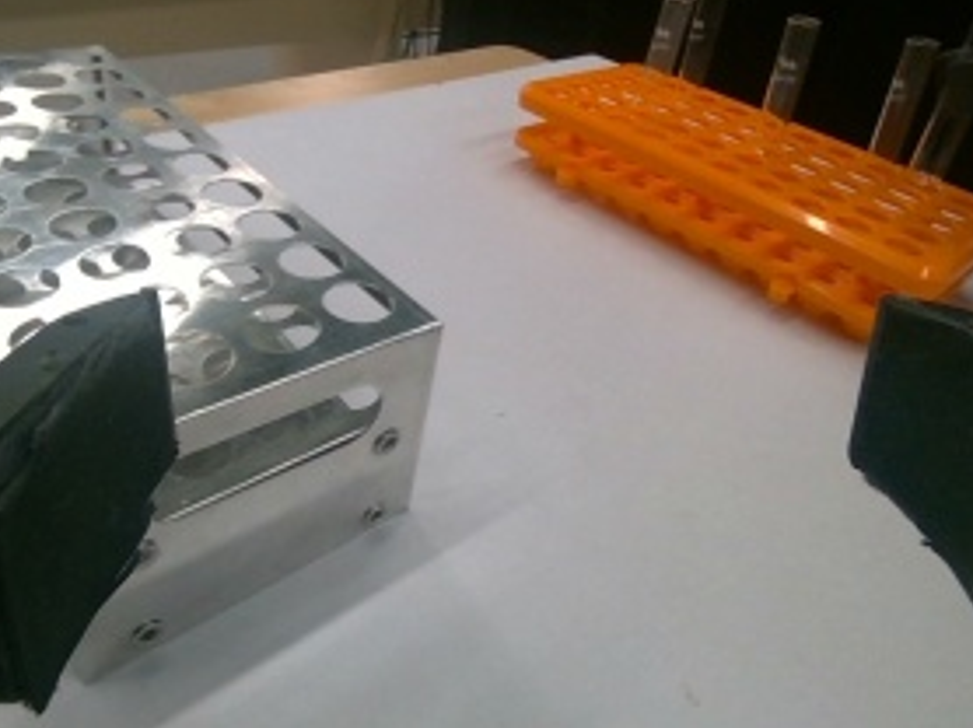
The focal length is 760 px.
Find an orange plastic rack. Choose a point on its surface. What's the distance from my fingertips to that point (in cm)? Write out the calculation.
Where the fingertips would meet: at (500, 328), depth ≈ 11.2 cm
Orange plastic rack: at (838, 225), depth ≈ 34.3 cm
Ahead = object depth - fingertip depth = 34.3 - 11.2 = 23.1 cm
Right of the fingertips ≈ 17.4 cm
Down from the fingertips ≈ -4.3 cm
Distance = √(ahead² + right² + down²) = √(23.1² + 17.4² + (-4.3)²) = 29.2 cm
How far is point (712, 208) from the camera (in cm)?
40.0
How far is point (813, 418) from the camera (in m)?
0.306
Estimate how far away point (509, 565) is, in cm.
22.9
